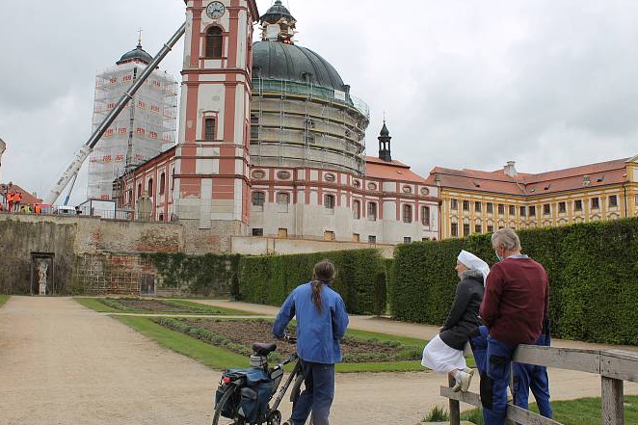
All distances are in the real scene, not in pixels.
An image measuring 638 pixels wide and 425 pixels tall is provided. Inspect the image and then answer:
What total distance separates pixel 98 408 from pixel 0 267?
114 feet

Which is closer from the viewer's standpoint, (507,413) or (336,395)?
(507,413)

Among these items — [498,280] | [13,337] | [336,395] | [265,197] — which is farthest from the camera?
[265,197]

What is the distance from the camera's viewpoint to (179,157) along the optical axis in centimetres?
4790

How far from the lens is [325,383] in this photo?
5817mm

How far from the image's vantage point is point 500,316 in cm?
522

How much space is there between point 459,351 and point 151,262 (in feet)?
129

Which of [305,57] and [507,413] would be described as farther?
[305,57]

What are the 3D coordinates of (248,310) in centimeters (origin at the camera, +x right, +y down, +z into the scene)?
(-310, 429, 2821)

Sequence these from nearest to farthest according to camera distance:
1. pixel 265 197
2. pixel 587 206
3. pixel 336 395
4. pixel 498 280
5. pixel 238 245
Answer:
pixel 498 280
pixel 336 395
pixel 238 245
pixel 265 197
pixel 587 206

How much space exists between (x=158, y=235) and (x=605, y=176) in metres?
54.1

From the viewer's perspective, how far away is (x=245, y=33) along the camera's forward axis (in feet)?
162

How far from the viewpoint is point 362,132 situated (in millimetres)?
66247

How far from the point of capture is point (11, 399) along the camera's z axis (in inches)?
314

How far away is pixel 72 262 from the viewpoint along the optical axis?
133 feet

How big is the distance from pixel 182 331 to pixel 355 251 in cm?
1126

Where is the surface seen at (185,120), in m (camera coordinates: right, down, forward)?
(-10.00, -6.86, 47.93)

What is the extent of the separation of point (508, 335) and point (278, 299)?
95.9 ft

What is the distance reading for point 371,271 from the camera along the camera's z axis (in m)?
26.1

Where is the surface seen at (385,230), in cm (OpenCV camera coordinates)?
(657, 181, 6420)

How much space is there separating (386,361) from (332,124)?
4996 cm

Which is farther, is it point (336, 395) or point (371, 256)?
point (371, 256)

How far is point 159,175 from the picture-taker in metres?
57.7
